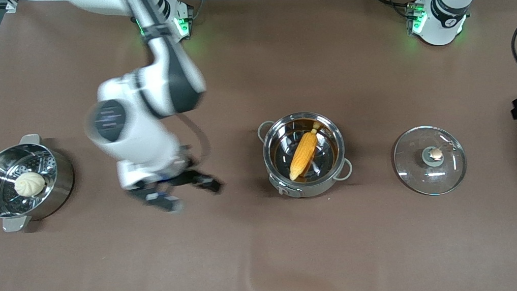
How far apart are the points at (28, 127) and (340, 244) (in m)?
1.152
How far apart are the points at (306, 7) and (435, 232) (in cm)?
94.9
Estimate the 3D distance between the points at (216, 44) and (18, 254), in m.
0.938
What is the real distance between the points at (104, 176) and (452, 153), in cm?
115.4
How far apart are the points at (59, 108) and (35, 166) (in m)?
0.222
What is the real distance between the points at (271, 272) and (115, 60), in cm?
96.9
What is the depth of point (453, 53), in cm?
123.7
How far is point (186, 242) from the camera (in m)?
1.030
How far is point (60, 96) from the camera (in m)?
1.214
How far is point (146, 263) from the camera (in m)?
1.011
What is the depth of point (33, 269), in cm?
100.8
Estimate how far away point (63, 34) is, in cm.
131.1
